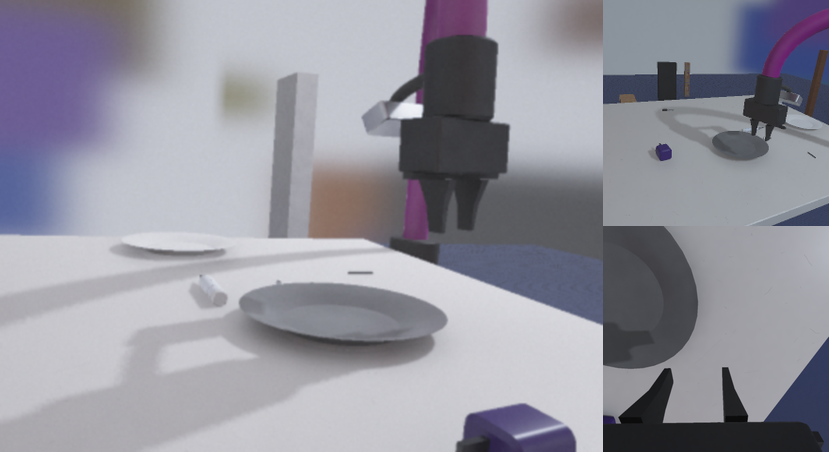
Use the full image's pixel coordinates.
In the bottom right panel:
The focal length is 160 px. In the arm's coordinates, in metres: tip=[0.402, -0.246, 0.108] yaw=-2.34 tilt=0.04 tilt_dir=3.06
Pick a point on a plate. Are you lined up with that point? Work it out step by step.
Plate: at (645, 297)
Going straight down, the gripper lands at: (702, 326)
Error right in the image ≈ -0.062 m
Error up in the image ≈ 0.041 m
Image right, in the arm's axes = (cos(yaw), sin(yaw)) = (cos(-2.34), sin(-2.34)) = (-0.696, -0.718)
Image up, in the arm's axes = (-sin(yaw), cos(yaw)) = (0.718, -0.696)
Move = error right × image right + error up × image up = -0.062 × (-0.696, -0.718) + 0.041 × (0.718, -0.696) = (0.073, 0.016) m
Goal = tip + move = (0.402, -0.246) + (0.073, 0.016) = (0.475, -0.230) m
Length of the move = √(0.073² + 0.016²) = 0.075 m
Lined up (within 0.02 m)? 0.075 ≥ 0.02, so no
